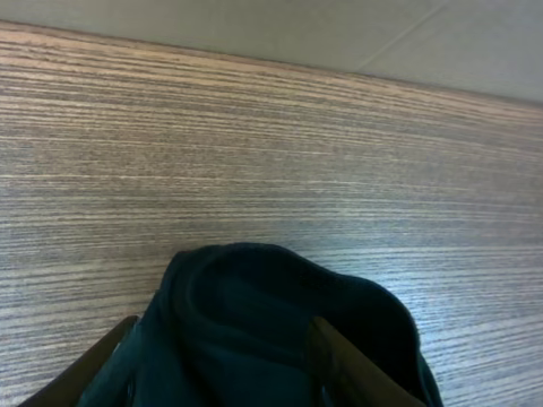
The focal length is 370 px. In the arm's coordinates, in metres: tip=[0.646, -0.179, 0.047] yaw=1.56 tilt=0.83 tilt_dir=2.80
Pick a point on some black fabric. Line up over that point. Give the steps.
Black fabric: pixel (210, 352)
Going straight down, the gripper lands at: (184, 330)
Gap right in the image: about 0.011 m
Gap up in the image: about -0.007 m
Image right, in the arm's axes = (cos(yaw), sin(yaw)) = (cos(1.56), sin(1.56)) = (0.011, 1.000)
Image up, in the arm's axes = (-sin(yaw), cos(yaw)) = (-1.000, 0.011)
Move = gap right * image right + gap up * image up = 0.011 * (0.011, 1.000) + (-0.007) * (-1.000, 0.011) = (0.007, 0.011) m
Target = tip + move = (0.646, -0.179) + (0.007, 0.011) = (0.653, -0.168) m
Length of the move = sqrt(0.007^2 + 0.011^2) = 0.013 m
Lined up before moving (within 0.02 m)? 0.013 < 0.02, so yes
